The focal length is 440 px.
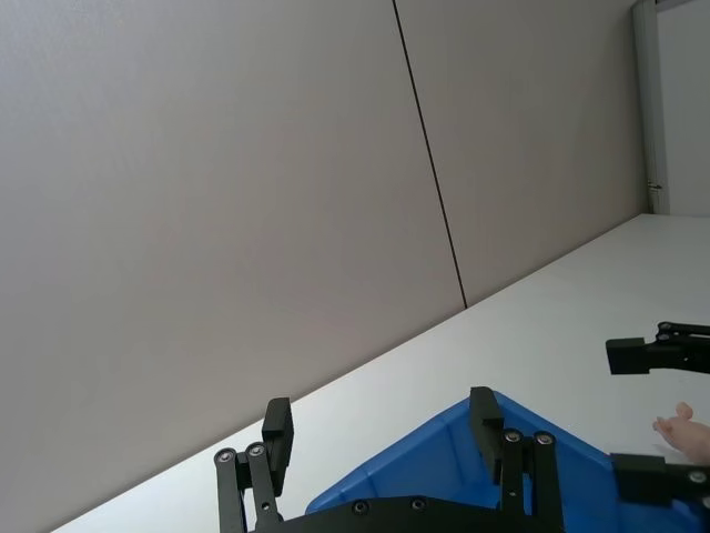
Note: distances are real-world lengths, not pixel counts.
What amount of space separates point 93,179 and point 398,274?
35.8 cm

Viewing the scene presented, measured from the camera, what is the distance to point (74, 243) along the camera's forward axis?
0.40 meters

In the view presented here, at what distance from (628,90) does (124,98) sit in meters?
0.75

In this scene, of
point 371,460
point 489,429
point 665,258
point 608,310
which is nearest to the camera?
point 489,429

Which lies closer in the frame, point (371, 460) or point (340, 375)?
point (371, 460)

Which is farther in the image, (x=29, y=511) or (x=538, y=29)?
(x=538, y=29)

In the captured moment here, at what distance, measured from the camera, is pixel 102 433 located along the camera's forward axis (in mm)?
433

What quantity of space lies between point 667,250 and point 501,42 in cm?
38.4

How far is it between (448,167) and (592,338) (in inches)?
10.81

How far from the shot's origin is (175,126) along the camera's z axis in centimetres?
43.2

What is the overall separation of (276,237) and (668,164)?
2.124 ft

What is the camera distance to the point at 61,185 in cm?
39.2

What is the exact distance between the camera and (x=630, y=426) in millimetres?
359

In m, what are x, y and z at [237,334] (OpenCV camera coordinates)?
(-0.132, 0.083, 0.485)

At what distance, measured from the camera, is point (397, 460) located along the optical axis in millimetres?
300

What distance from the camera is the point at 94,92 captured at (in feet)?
1.31

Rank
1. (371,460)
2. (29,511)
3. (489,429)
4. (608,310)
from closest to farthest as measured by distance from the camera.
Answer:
(489,429) < (371,460) < (29,511) < (608,310)

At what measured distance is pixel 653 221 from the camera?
0.74 metres

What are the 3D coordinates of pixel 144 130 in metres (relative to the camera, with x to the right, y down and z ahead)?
(-0.205, -0.125, 0.419)

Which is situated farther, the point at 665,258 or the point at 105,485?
the point at 665,258

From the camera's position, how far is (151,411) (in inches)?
17.81

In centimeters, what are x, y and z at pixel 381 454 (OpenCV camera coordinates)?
(1.7, 13.7, 30.5)

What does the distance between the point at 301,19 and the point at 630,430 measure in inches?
19.98
